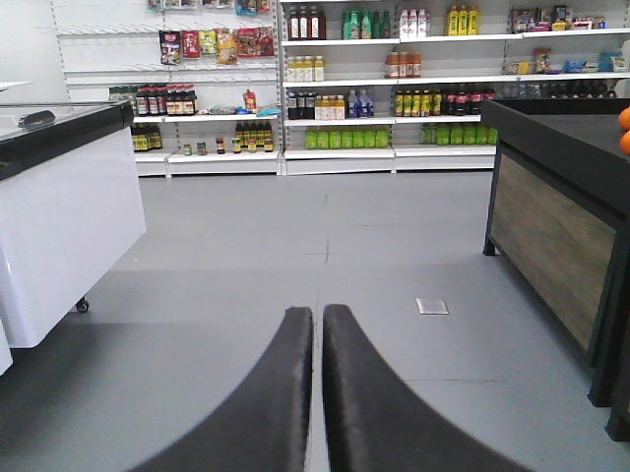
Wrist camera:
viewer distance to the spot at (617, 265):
4.2 feet
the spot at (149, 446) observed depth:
4.4 feet
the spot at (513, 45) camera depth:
12.6 feet
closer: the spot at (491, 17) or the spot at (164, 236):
the spot at (164, 236)
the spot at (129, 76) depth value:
13.4 feet
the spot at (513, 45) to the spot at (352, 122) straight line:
4.6 feet
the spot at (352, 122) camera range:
12.5 feet
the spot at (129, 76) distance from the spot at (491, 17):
9.7 feet
